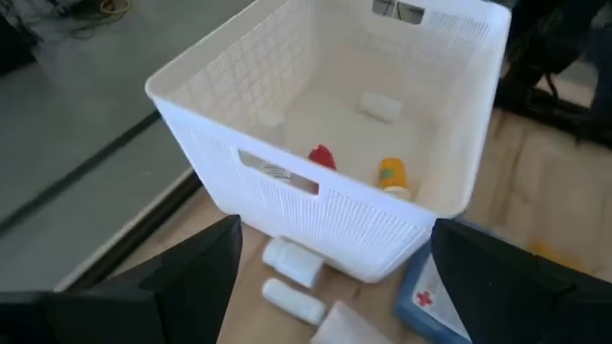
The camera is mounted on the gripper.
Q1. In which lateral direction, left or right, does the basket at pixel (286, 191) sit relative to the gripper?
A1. left

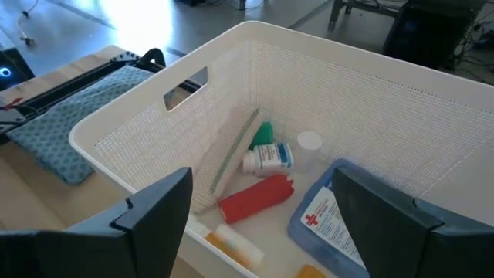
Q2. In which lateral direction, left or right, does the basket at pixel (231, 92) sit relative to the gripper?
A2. left

